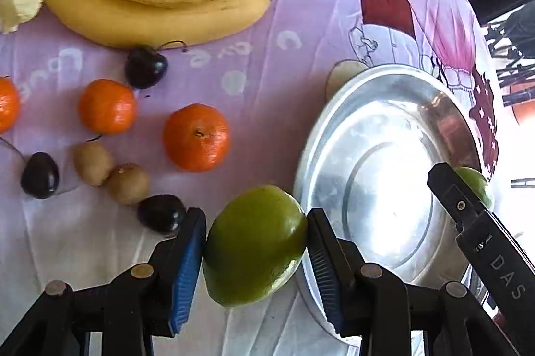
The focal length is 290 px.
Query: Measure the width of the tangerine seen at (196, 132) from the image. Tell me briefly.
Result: It's about 4.2 centimetres across.
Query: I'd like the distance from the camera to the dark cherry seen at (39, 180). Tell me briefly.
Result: It's roughly 15.0 centimetres from the lens.
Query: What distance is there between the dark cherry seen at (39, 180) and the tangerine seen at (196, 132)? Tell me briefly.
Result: Roughly 10.9 centimetres in a straight line.
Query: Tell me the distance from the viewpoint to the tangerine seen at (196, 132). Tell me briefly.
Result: The tangerine seen at (196, 132) sits about 17.3 centimetres away.
